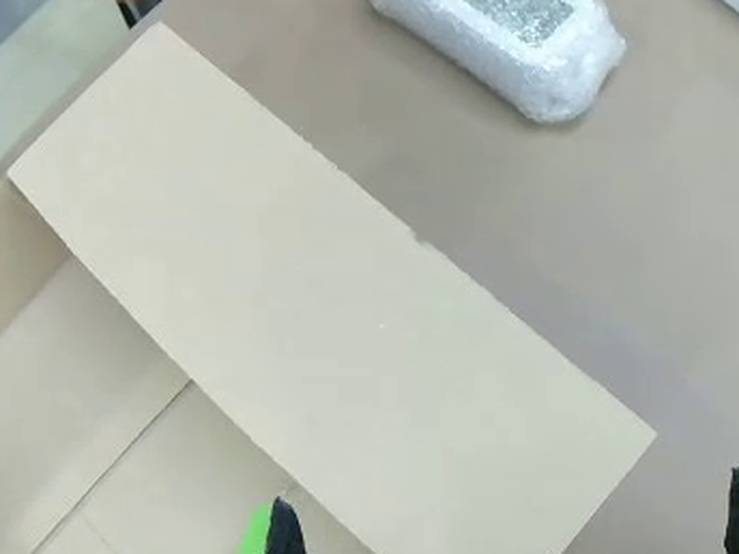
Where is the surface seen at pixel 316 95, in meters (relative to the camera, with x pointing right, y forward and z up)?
(-0.037, 0.510, 0.121)

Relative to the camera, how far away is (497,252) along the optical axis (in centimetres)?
46.4

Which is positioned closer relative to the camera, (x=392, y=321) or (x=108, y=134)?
(x=392, y=321)

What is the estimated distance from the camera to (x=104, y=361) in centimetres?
47.5

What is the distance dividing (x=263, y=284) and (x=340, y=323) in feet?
0.137

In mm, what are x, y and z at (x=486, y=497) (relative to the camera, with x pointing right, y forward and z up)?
(49, 323, -95)

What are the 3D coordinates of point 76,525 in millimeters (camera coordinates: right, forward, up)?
(-186, 447, -152)

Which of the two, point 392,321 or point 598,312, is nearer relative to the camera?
point 392,321

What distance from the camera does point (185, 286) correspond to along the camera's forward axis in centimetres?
36.8

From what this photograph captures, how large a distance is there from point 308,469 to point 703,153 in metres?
0.320

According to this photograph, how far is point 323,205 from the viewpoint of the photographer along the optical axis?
1.215 feet

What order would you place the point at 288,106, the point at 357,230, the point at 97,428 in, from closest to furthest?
1. the point at 357,230
2. the point at 97,428
3. the point at 288,106

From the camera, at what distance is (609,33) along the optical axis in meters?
0.452

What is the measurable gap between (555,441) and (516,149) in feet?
0.716

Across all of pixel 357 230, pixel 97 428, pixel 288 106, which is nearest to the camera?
pixel 357 230

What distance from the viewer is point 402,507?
32.7 centimetres

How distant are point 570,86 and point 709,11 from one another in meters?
0.149

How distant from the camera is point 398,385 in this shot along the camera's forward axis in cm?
34.2

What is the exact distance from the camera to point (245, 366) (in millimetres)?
353

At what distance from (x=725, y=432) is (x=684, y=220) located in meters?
0.135

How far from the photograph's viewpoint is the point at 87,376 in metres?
0.473

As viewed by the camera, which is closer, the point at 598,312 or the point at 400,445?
the point at 400,445

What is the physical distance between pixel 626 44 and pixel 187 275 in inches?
12.05
